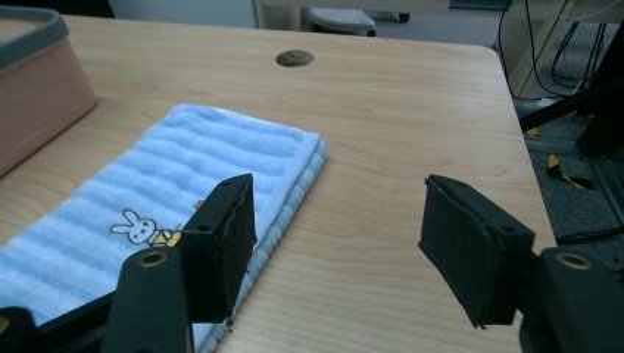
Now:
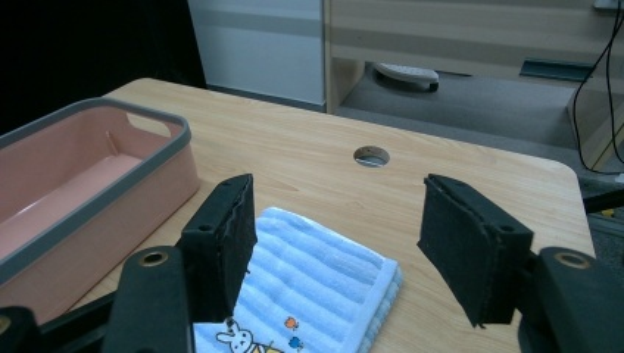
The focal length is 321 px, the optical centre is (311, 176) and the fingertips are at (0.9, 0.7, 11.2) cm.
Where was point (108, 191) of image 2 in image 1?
out of view
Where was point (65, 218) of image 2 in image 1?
out of view
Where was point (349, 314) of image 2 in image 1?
[267, 187]
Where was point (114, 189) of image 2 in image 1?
out of view
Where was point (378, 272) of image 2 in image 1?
[299, 145]
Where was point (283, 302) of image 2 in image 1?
[192, 187]
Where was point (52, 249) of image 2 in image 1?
out of view
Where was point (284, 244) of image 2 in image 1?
[194, 136]
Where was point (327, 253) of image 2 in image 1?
[242, 137]
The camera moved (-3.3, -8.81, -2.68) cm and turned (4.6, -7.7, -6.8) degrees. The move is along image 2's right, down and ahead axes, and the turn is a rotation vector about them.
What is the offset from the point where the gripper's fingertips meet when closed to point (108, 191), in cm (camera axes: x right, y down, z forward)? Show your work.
In image 1: out of view, so can't triangulate
Estimated depth ≈ 28.0 cm
Right of the camera ≈ -17.9 cm
Down from the camera ≈ 1.4 cm
From the fingertips = (right, down, depth) - fingertips = (-17.9, 1.4, 28.0) - (0.9, 0.7, 11.2) = (-18.8, 0.7, 16.8) cm
Is that point where the fingertips would close? no
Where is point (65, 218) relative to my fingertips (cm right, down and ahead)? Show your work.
In image 1: out of view, so can't triangulate
Estimated depth ≈ 25.4 cm
Right of the camera ≈ -19.7 cm
Down from the camera ≈ 3.4 cm
From the fingertips = (right, down, depth) - fingertips = (-19.7, 3.4, 25.4) - (0.9, 0.7, 11.2) = (-20.6, 2.7, 14.2) cm
Is that point where the fingertips would close? no
